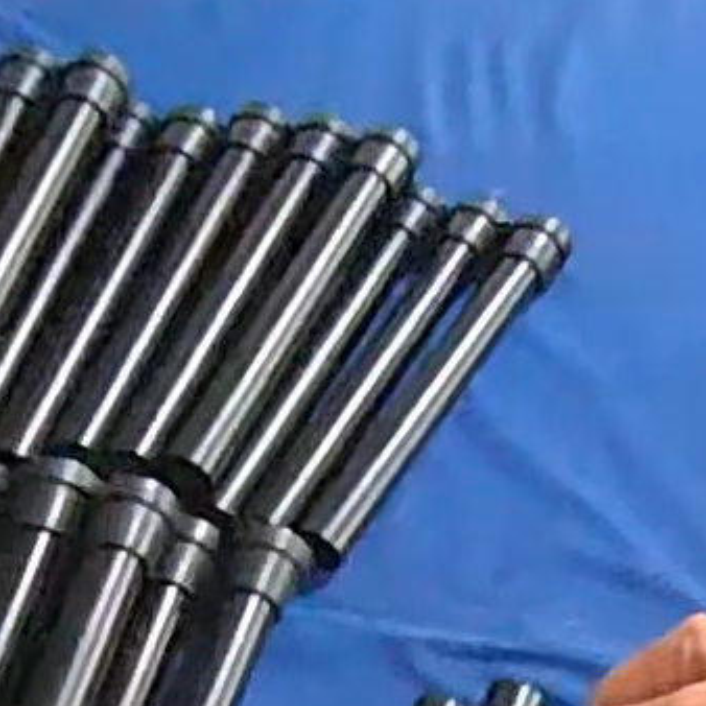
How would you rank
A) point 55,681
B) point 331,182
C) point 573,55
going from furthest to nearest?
point 573,55
point 331,182
point 55,681

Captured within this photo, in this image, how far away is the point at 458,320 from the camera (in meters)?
0.706

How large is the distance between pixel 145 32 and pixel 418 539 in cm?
44.8

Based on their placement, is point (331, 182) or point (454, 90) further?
point (454, 90)

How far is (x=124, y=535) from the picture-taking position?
557mm

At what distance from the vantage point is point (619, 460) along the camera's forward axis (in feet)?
2.178

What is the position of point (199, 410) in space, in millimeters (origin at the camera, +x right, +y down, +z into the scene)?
(-70, 27, 637)

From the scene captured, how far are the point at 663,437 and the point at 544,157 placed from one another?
229 millimetres

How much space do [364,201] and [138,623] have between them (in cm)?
27.0

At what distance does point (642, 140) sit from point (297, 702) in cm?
44.8

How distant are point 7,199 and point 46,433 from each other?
0.127 meters

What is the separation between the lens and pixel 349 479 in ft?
2.094

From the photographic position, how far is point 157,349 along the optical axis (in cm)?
66.2

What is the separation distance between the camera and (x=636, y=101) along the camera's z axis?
0.875 metres

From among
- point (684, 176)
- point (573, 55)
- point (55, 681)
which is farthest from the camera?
point (573, 55)

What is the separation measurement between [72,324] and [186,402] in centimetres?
7.5

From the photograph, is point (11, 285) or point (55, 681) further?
point (11, 285)

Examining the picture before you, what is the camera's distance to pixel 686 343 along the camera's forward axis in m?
0.723

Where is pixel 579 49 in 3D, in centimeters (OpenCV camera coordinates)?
(15.0, -19.9, 92.0)

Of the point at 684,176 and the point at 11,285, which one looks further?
the point at 684,176

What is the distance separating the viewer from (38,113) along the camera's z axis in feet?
2.352

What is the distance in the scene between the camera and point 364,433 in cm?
65.6

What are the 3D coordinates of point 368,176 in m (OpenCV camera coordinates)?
(0.009, -0.091, 0.730)
